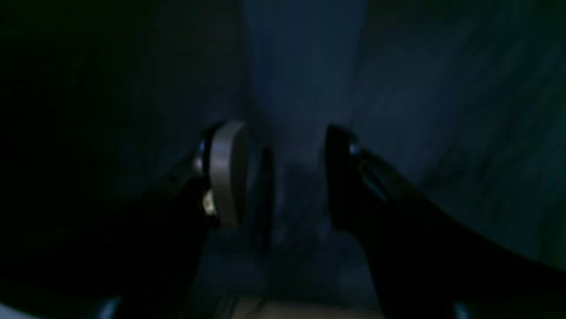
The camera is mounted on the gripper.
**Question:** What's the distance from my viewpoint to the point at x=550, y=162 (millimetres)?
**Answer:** About 190 millimetres from the camera.

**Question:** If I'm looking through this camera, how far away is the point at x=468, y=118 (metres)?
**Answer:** Approximately 0.176 metres.

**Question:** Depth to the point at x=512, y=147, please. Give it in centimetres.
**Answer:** It's roughly 18.6 centimetres from the lens.

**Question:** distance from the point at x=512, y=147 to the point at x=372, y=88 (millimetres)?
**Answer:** About 121 millimetres, straight-line.

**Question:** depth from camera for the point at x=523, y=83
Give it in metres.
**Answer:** I'd say 0.181 metres.

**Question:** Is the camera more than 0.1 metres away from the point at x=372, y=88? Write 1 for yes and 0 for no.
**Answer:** 1

